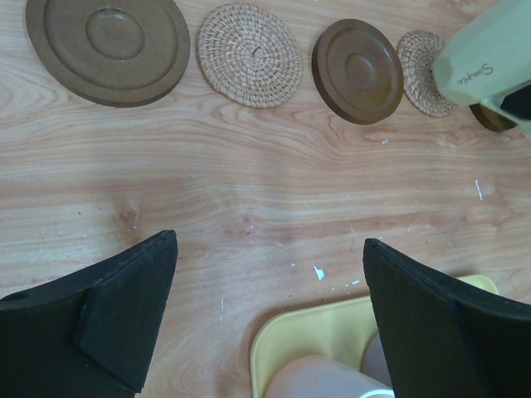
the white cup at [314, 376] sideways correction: 33 mm right
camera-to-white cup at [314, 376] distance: 231 mm
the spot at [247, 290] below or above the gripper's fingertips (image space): below
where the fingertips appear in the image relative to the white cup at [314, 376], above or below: above
